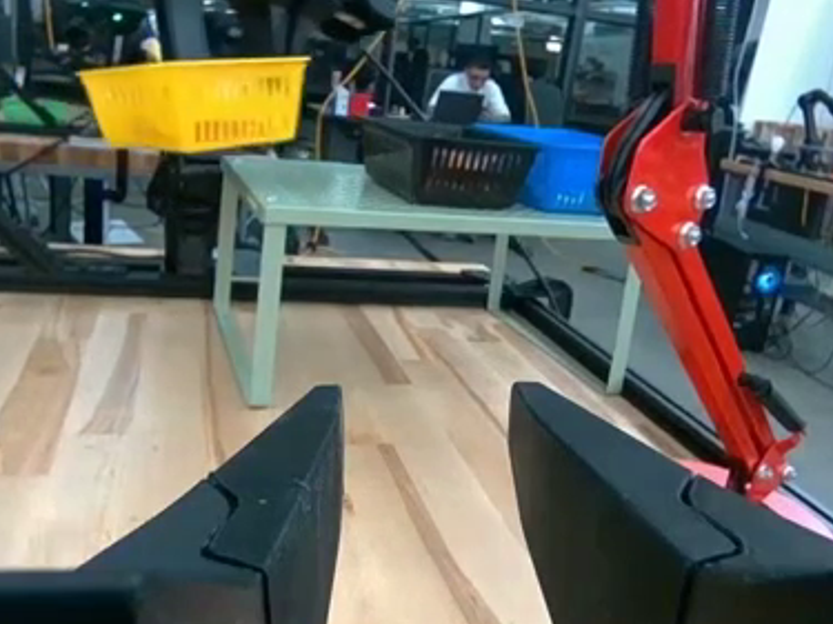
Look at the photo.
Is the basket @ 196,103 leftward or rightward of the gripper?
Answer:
left
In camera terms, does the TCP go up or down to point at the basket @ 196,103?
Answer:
up
